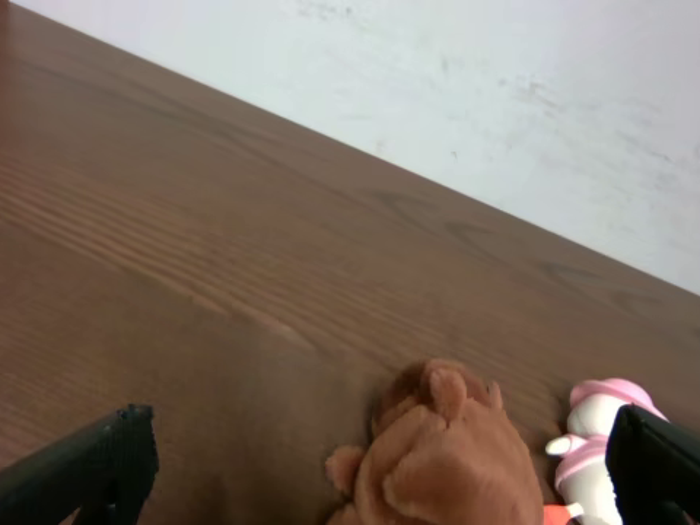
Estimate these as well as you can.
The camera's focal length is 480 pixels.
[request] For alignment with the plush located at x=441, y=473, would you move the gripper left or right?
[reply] Right.
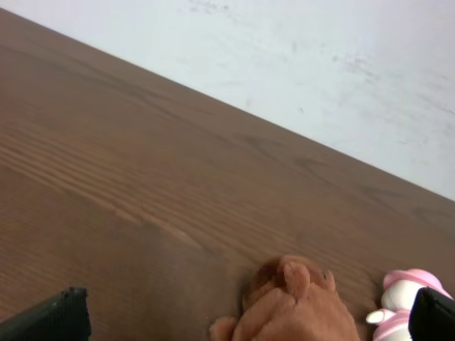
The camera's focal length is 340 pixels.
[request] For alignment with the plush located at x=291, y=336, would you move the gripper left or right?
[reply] Right.
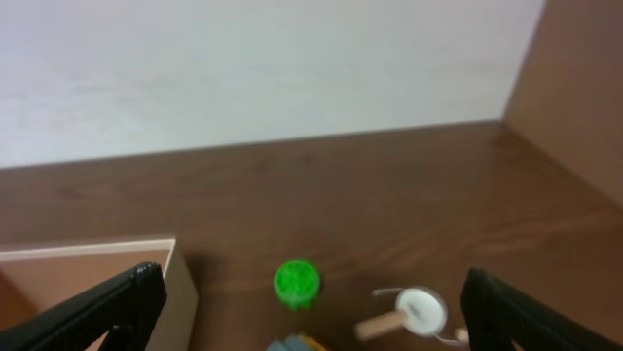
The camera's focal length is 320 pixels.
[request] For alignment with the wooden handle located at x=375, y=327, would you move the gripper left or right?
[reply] Right.
